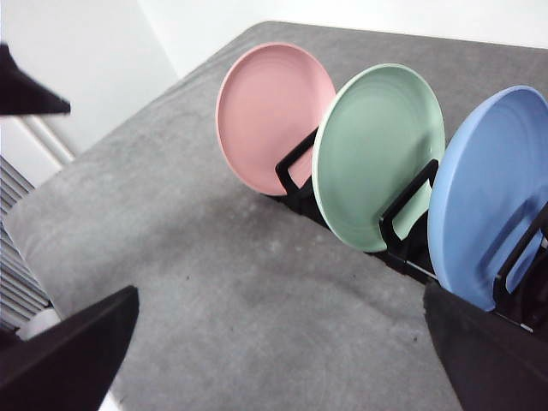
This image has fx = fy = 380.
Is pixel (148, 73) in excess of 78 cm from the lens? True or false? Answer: true
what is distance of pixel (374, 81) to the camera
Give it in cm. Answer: 40.0 cm
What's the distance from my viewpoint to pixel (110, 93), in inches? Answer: 59.7 in
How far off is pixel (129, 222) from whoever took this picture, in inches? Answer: 25.7 in
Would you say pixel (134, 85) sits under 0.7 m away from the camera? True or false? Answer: false
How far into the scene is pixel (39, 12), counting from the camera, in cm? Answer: 125.1 cm
